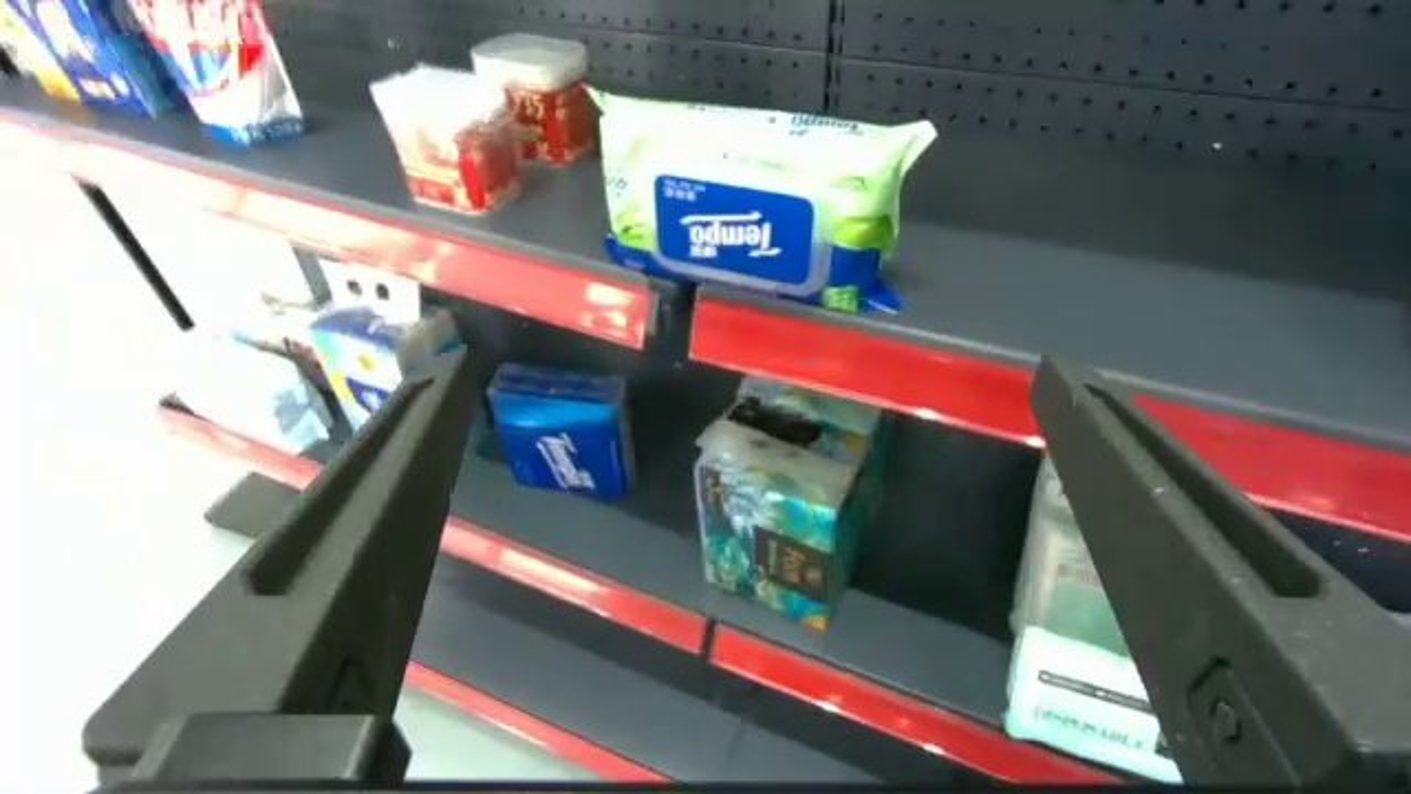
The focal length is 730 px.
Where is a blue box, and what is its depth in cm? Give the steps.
Location: (561, 409)
Edges: (494, 423), (630, 441)
Size in pixels = √((630 − 494)² + (441 − 423)²) = 137 px
Physical size ≈ 14.0 cm
Distance from the camera = focal length × physical size / size in pixels = 730 × 14.0 / 137 = 74.6 cm
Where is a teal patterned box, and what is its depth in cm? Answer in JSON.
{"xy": [790, 451], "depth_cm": 60.8}
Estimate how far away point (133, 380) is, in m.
1.454
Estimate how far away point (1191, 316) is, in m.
0.417
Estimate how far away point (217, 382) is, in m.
0.835
